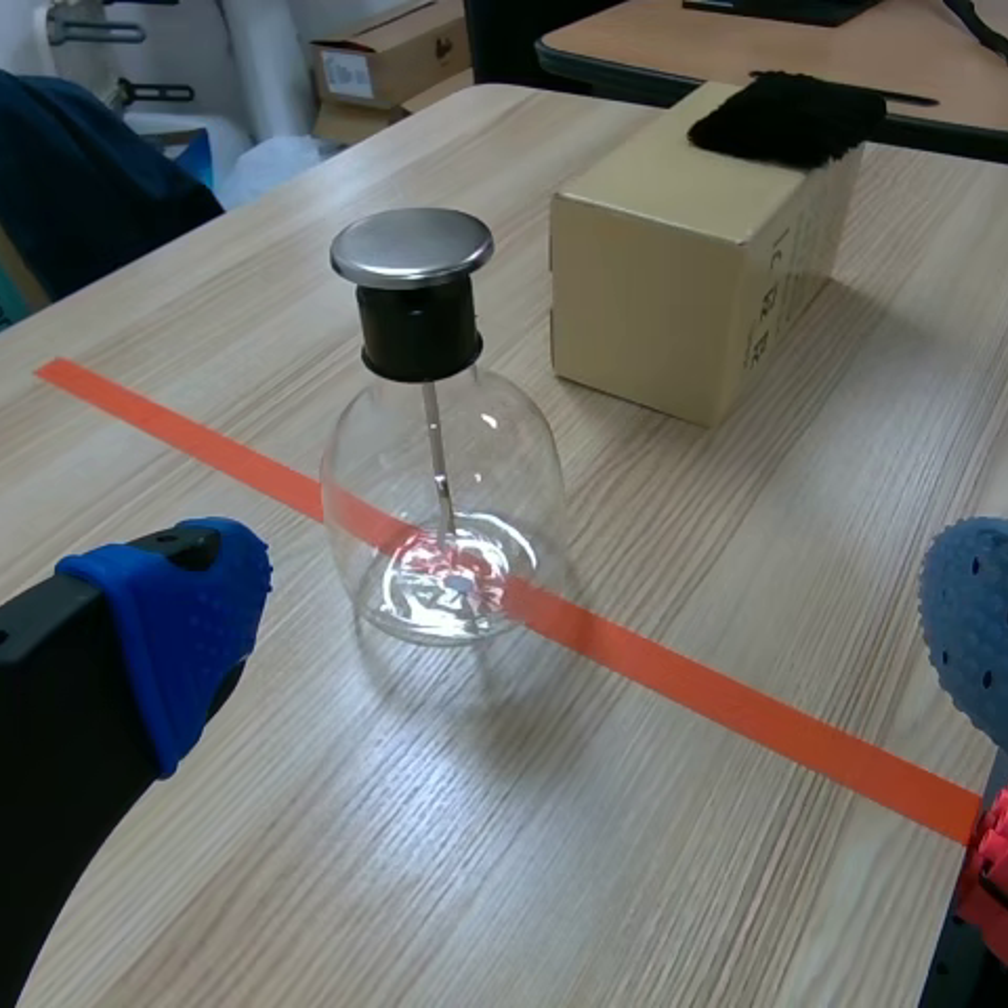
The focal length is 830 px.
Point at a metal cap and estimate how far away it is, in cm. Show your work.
Location: (425, 246)
Opposite edges: (332, 248), (492, 248)
Span in the image = 492 - 332 = 160 px
Real span: about 4.8 cm
Depth = focal length * real span / span in the image = 830 * 4.8 / 160 = 24.9 cm
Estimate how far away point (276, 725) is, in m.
0.31
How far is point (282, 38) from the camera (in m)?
2.27
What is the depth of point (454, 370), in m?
0.27
